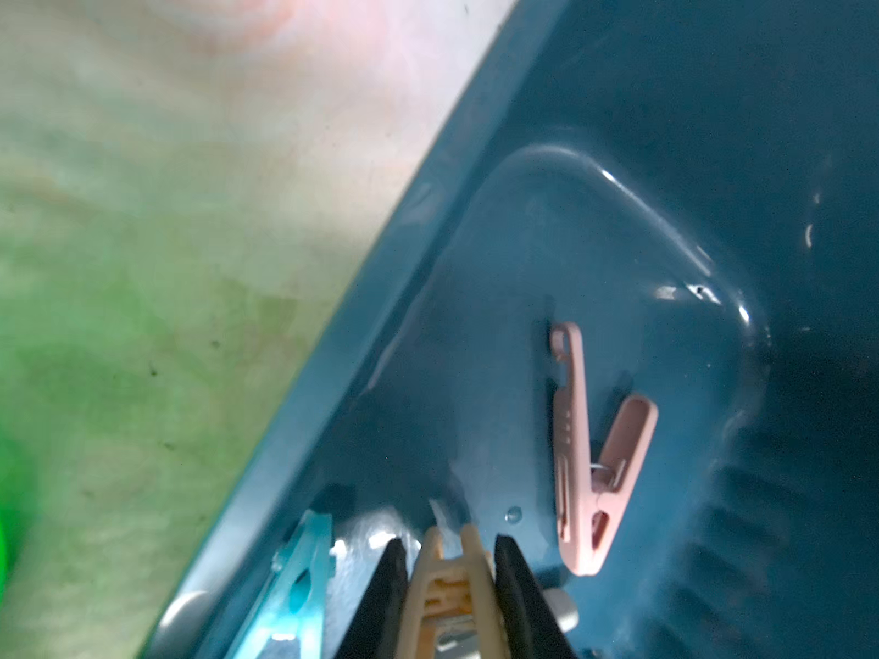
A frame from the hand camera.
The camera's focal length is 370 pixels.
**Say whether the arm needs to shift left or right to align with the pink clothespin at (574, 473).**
right

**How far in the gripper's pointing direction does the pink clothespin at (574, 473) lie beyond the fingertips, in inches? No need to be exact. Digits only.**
1

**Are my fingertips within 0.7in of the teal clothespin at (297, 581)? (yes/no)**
No.

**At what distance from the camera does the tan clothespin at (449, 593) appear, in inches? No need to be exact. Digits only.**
3

